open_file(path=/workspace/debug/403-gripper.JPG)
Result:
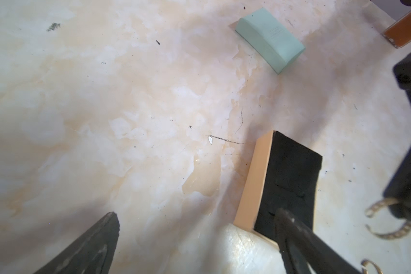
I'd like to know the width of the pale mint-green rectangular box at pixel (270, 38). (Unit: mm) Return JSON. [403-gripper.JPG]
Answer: {"result_mm": 49}
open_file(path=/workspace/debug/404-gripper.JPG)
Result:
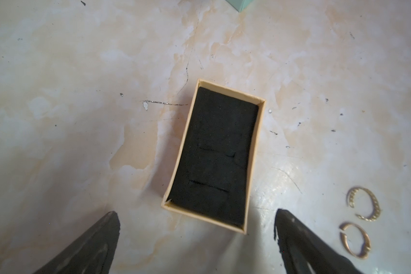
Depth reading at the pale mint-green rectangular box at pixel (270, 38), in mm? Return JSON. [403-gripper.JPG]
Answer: {"result_mm": 200}
